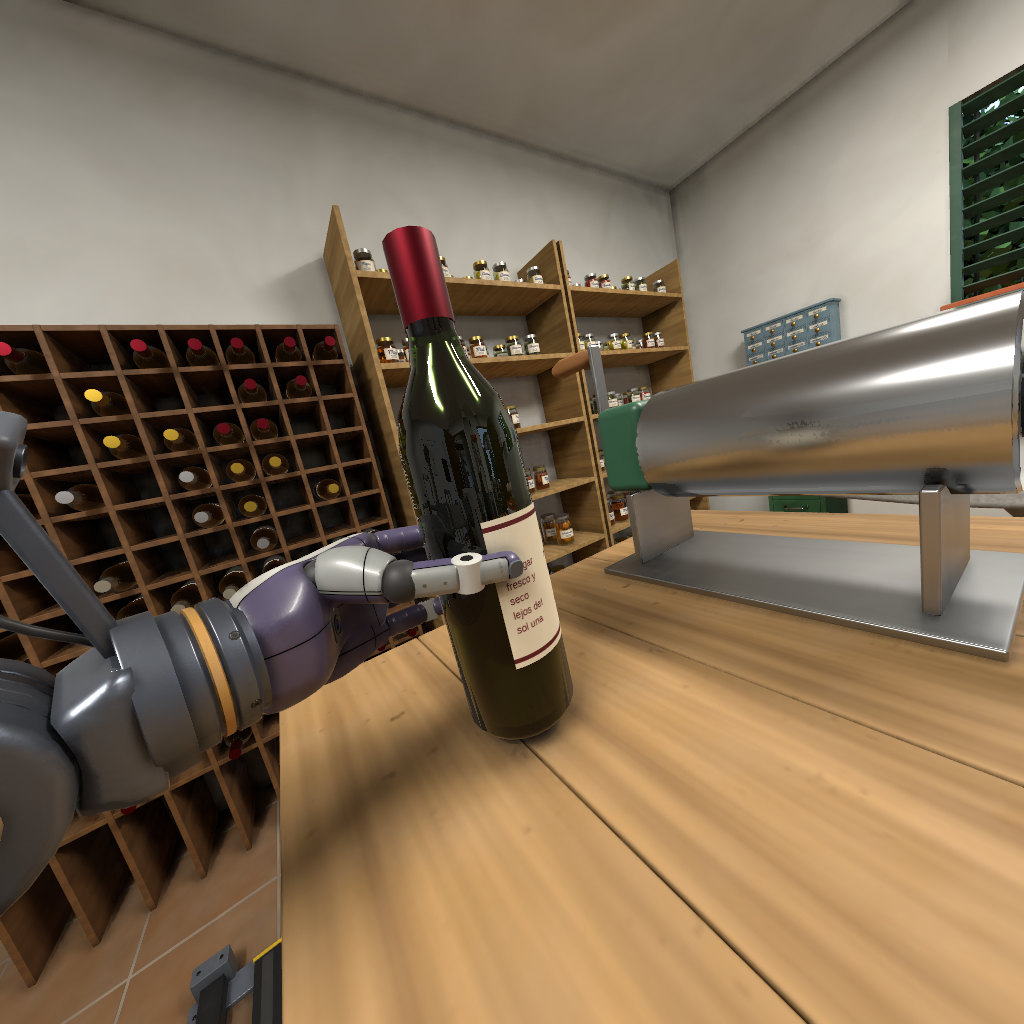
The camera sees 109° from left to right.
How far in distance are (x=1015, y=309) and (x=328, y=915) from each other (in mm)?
484

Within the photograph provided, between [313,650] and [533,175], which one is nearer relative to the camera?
[313,650]

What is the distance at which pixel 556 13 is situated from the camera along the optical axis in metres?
1.381

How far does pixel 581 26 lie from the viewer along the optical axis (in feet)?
4.736

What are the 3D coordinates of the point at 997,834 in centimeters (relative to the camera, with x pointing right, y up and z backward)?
(19.1, -12.7, -14.3)

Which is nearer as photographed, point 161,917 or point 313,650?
point 313,650

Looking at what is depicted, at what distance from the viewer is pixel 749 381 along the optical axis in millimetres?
329

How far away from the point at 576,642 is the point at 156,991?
1.434m

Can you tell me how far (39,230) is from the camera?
3.487 feet

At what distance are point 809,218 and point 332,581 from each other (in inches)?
122.60

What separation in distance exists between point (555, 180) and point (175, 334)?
210.2cm

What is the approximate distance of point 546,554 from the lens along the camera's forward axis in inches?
70.81

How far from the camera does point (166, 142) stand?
47.37 inches

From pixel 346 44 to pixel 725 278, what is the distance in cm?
237.0

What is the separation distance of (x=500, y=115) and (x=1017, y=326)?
2.392 meters

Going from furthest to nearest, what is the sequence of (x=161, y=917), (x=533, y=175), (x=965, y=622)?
1. (x=533, y=175)
2. (x=161, y=917)
3. (x=965, y=622)

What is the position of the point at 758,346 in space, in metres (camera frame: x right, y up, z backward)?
(1.573, 1.056, -2.327)

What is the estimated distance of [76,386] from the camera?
98.0 centimetres

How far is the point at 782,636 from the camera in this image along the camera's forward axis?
286 millimetres

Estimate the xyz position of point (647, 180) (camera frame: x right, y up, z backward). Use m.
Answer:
(0.914, 2.237, -2.461)

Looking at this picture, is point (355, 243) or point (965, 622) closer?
point (965, 622)

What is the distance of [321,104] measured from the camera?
1440 mm

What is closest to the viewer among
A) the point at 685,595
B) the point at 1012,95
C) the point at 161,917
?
the point at 685,595
